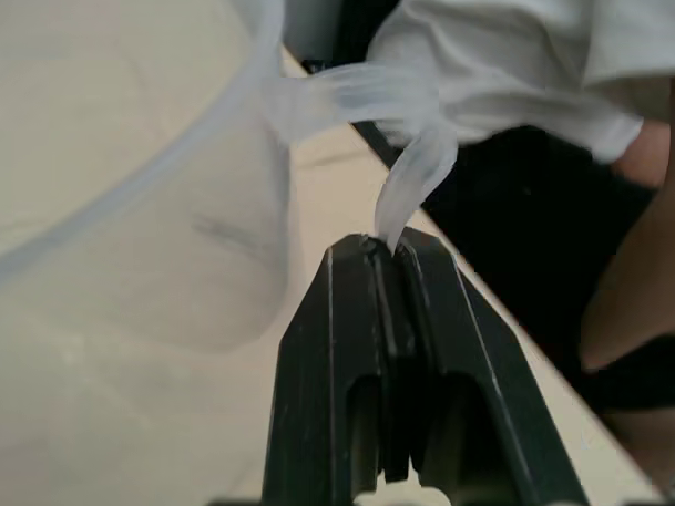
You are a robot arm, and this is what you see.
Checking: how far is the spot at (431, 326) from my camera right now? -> It's about 2.4 in away.
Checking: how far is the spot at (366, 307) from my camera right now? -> It's about 2.5 in away.
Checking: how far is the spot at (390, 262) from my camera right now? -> It's about 2.9 in away.
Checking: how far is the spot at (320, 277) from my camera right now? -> It's about 2.8 in away.
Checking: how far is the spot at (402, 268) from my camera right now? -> It's about 2.8 in away.
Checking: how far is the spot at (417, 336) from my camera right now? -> It's about 2.4 in away.
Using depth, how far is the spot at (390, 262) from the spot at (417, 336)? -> Estimated: 0.6 in.
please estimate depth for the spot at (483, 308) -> Approximately 2.6 in.
